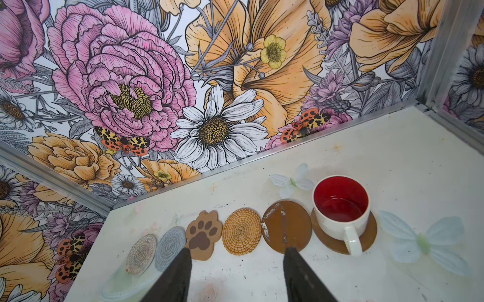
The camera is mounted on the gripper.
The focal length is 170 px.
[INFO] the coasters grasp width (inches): 4.1
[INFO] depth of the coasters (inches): 16.4
